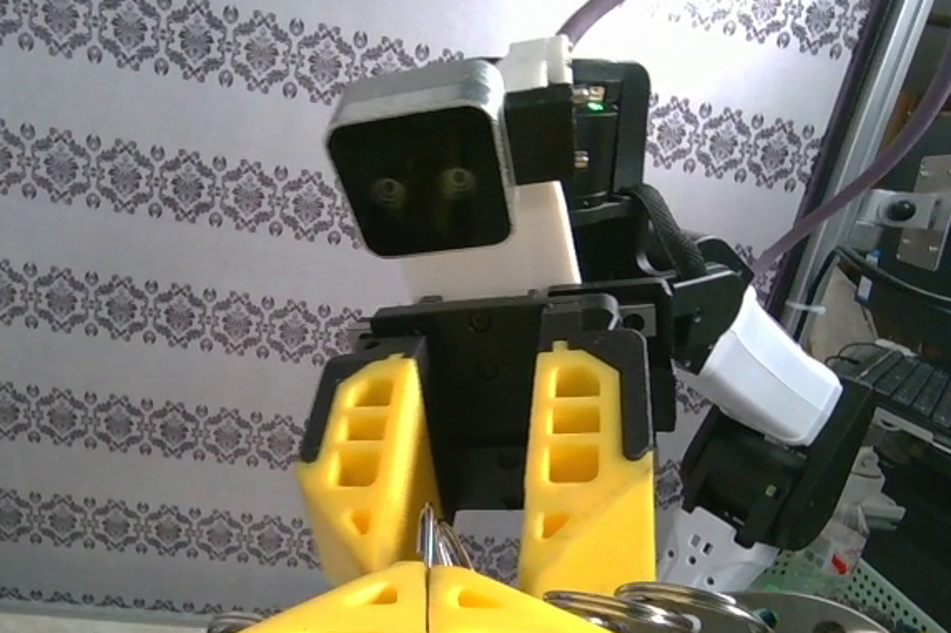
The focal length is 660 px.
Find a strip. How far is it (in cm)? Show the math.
Position in the image: (118, 306)
Endpoints: (123, 340), (131, 279)
Span in the image = √((131 - 123)² + (340 - 279)²) = 62 px
Actual span ≈ 6.6 cm
Distance from the camera = focal length · actual span / span in the image = 660 · 6.6 / 62 = 70.3 cm
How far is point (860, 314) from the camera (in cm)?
88.7
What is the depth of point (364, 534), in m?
0.138
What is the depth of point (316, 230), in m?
0.671
